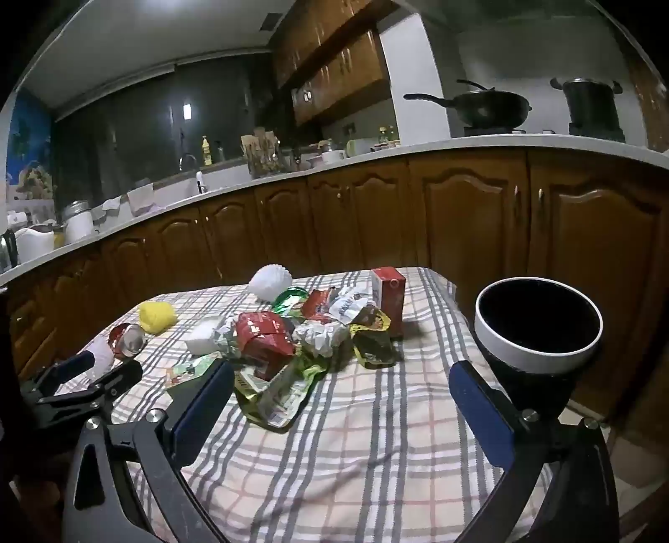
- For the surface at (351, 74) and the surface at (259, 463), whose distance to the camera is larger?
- The surface at (351, 74) is further away.
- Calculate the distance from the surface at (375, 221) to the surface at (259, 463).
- Looks like 106.6 cm.
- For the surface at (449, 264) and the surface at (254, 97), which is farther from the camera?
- The surface at (254, 97) is deeper.
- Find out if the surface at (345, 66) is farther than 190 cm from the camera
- No.
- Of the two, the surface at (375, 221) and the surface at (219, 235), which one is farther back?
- Farther: the surface at (219, 235)
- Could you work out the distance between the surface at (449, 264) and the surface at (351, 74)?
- About 130.0 cm apart.
